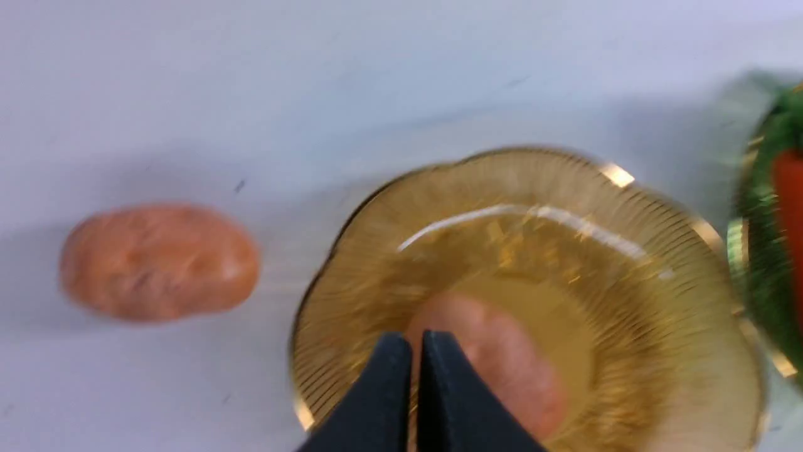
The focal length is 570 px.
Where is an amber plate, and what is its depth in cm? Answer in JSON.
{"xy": [525, 226], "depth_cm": 32.1}
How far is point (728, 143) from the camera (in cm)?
36.5
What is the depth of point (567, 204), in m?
0.32
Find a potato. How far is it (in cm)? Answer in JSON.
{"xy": [160, 264], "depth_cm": 26.2}
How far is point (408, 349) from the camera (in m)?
0.11
